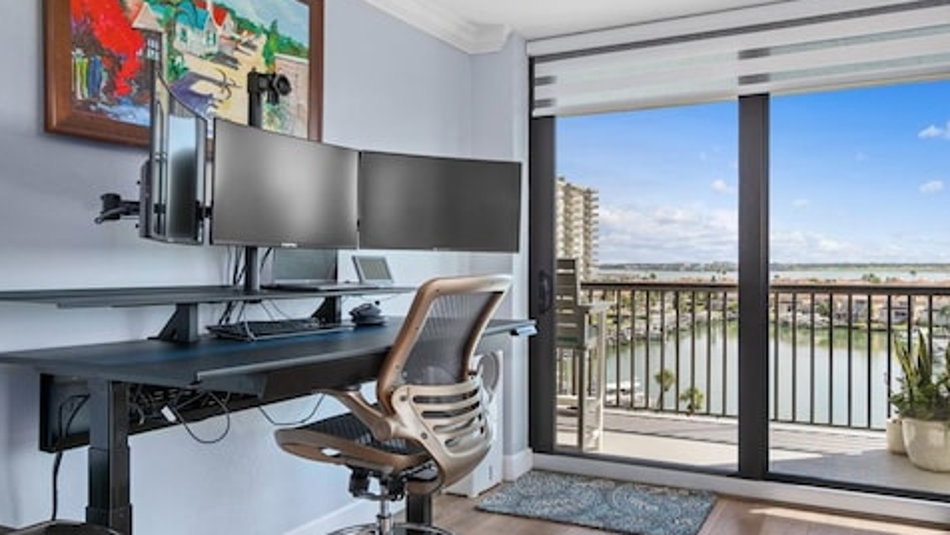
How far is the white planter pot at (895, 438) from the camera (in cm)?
357.8
